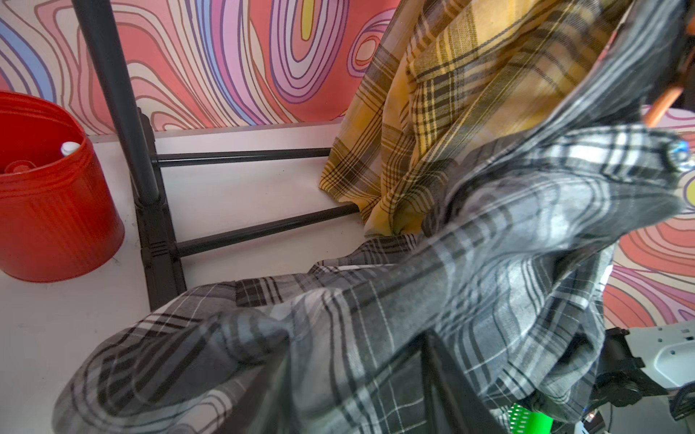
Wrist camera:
<question>Which is farther from the spot the photo was taken from, the surface at (79, 68) or the surface at (538, 204)? Format: JSON</question>
<answer>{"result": "surface at (79, 68)"}</answer>
<question>Which is farther from the spot the photo was taken from, the surface at (460, 79) or the surface at (422, 398)? Format: JSON</question>
<answer>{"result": "surface at (460, 79)"}</answer>
<question>Which is farther from the spot the photo was taken from, the surface at (401, 352) or the surface at (170, 251)? Format: JSON</question>
<answer>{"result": "surface at (170, 251)"}</answer>
